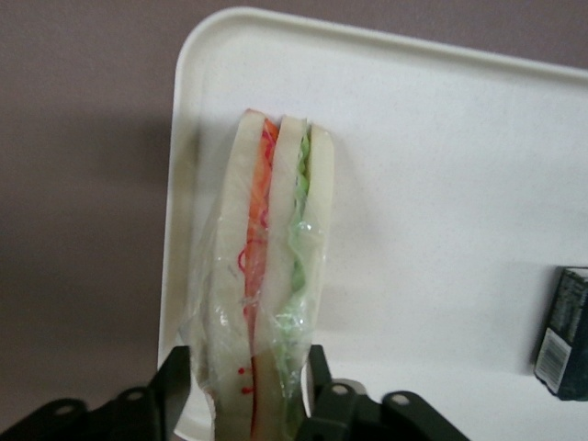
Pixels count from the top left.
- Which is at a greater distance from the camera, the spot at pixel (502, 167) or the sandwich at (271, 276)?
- The spot at pixel (502, 167)
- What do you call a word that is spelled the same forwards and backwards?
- It is called a palindrome.
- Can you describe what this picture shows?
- A robot gripper's black fingers are on either side of a sandwich in clear wrapping on a white tray, with a dark box with a barcode at the right edge.
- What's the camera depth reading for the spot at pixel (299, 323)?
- Approximately 13.6 centimetres
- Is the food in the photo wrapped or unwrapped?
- It is wrapped in clear plastic.
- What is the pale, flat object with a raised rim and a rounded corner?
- A white tray
